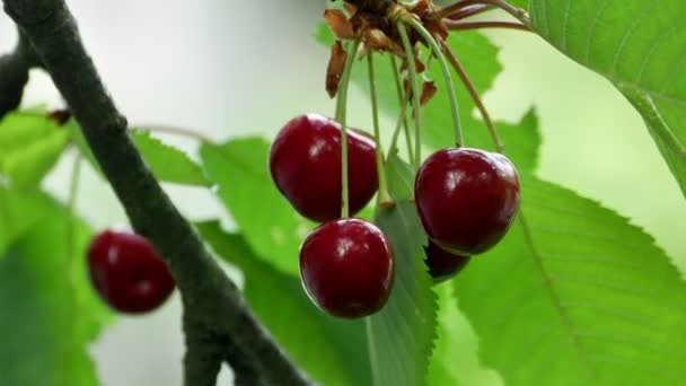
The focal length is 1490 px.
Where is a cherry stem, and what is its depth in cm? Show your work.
Pixel: (343, 129)
Edge pixels: (343, 217), (354, 41)
Span in the image = sqrt((354 - 343)**2 + (217 - 41)**2) = 176 px
True span ~ 3.8 cm
Depth = focal length * true span / span in the image = 1490 * 3.8 / 176 = 32.2 cm
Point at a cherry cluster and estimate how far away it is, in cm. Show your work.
Pixel: (362, 247)
Edge pixels: (286, 198), (513, 216)
Span in the image = sqrt((513 - 286)**2 + (216 - 198)**2) = 228 px
True span ~ 4.5 cm
Depth = focal length * true span / span in the image = 1490 * 4.5 / 228 = 29.4 cm
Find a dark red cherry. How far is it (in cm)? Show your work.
Pixel: (322, 167)
Edge pixels: (276, 138), (370, 198)
Span in the image = sqrt((370 - 276)**2 + (198 - 138)**2) = 112 px
True span ~ 2.4 cm
Depth = focal length * true span / span in the image = 1490 * 2.4 / 112 = 31.9 cm
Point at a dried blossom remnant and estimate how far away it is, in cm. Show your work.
Pixel: (335, 68)
Edge pixels: (331, 96), (340, 41)
Span in the image = sqrt((340 - 331)**2 + (96 - 41)**2) = 56 px
True span ~ 1.2 cm
Depth = focal length * true span / span in the image = 1490 * 1.2 / 56 = 31.9 cm
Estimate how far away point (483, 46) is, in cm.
37.4
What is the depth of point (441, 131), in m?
0.372
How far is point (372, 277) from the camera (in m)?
0.291
